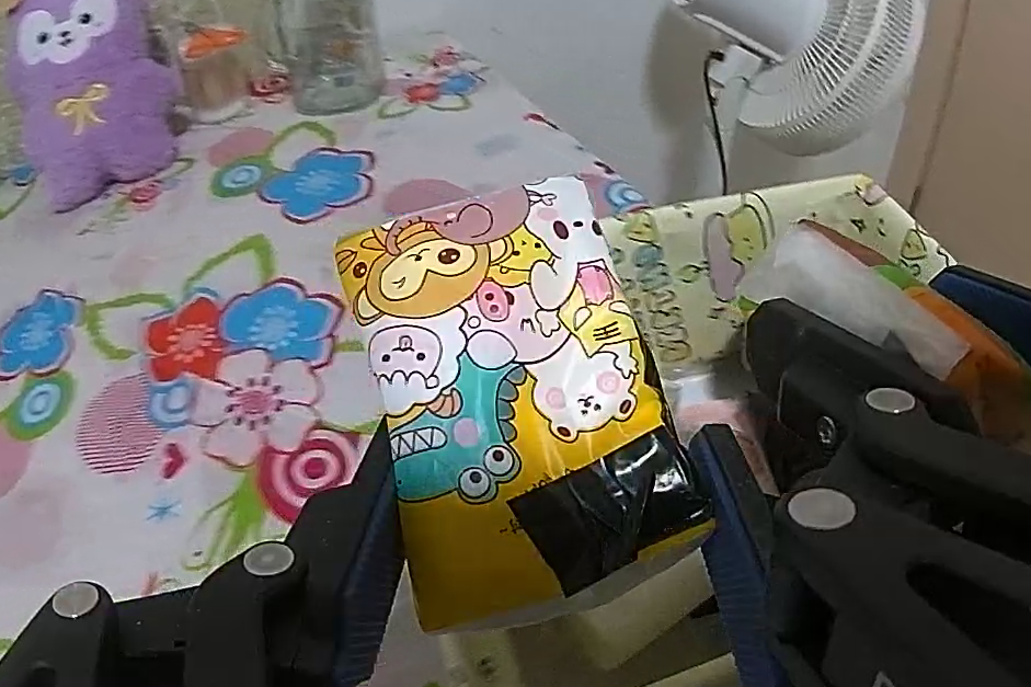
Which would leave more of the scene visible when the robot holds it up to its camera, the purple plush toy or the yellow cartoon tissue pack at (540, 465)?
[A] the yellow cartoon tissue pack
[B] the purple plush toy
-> [A]
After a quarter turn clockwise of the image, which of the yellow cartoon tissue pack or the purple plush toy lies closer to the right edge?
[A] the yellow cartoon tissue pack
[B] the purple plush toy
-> [B]
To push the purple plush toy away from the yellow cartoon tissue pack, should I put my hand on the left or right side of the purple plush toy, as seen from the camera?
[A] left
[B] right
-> [B]
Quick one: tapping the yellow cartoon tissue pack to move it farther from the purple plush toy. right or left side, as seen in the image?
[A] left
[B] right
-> [A]
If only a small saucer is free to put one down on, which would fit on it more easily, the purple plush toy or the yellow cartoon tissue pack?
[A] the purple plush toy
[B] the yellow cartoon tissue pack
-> [B]
